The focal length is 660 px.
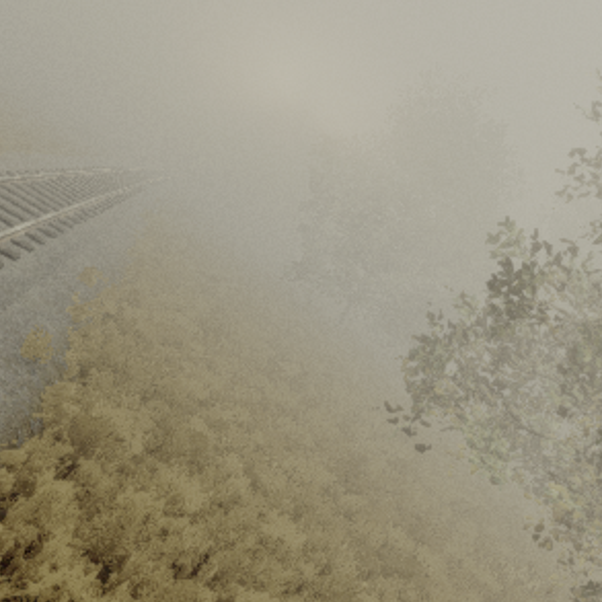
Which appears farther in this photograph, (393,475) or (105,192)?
(105,192)

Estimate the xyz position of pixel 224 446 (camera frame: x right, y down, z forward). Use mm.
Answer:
(-1243, 2638, 12515)

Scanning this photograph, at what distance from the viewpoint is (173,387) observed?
12.7 m

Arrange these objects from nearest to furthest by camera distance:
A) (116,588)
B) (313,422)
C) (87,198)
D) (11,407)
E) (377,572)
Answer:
(116,588) < (11,407) < (377,572) < (313,422) < (87,198)

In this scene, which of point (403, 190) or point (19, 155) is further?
point (403, 190)

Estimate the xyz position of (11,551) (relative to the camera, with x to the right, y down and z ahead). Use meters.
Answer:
(-2.64, 2.37, 7.00)

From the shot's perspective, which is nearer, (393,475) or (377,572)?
(377,572)

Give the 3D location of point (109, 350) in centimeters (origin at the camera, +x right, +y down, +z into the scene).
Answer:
(-314, 84, 1231)

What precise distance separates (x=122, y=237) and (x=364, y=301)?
18.3 meters

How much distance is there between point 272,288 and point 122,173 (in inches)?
526

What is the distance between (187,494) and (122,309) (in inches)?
331

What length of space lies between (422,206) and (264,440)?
96.6ft

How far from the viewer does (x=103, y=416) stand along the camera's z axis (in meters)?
10.2

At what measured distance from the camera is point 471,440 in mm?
12873

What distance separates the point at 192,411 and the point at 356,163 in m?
32.6

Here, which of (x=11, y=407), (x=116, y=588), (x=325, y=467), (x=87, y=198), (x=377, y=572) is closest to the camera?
(x=116, y=588)

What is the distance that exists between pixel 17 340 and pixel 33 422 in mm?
1875

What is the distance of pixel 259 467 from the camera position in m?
11.9
